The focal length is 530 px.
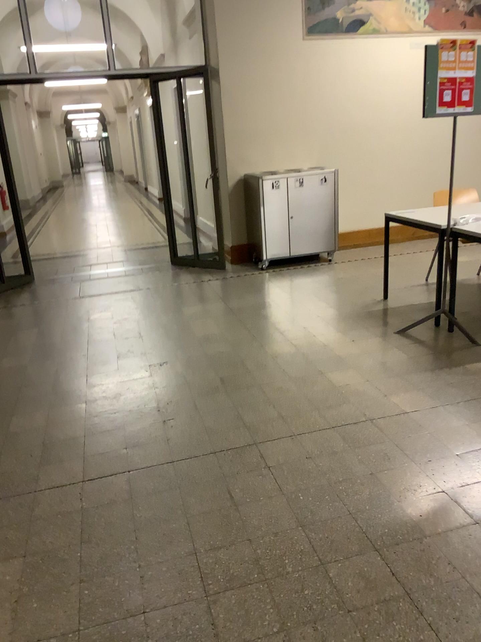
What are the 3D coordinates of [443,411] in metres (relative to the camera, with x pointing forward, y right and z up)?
(2.68, 1.02, -0.49)

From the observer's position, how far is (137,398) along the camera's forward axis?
3.08 m

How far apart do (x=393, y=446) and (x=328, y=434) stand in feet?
1.02

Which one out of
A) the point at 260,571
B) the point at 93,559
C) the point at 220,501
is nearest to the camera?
the point at 260,571

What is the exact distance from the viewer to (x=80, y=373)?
11.4ft

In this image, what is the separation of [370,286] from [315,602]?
359cm

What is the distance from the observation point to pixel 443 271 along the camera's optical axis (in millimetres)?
3584

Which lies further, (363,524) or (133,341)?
(133,341)

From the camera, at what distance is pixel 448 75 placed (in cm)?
327

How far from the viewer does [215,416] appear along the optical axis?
111 inches

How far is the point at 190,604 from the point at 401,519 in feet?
2.67

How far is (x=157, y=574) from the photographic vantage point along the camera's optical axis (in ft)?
5.94

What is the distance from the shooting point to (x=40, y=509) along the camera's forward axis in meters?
2.19

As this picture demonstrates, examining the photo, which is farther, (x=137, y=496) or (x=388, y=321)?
(x=388, y=321)

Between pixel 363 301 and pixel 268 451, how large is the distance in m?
2.33

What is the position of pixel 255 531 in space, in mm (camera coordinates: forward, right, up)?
(1969, 59, -802)

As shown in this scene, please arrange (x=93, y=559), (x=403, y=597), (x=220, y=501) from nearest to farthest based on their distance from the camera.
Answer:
(x=403, y=597) < (x=93, y=559) < (x=220, y=501)

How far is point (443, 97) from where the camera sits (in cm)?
330

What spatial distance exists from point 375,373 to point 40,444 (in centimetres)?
189

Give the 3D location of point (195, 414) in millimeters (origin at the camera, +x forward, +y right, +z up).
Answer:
(2875, -237, -537)

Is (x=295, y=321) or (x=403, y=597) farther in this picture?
(x=295, y=321)

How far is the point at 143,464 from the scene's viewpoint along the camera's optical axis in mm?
2451

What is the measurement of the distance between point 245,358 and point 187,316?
1070 mm
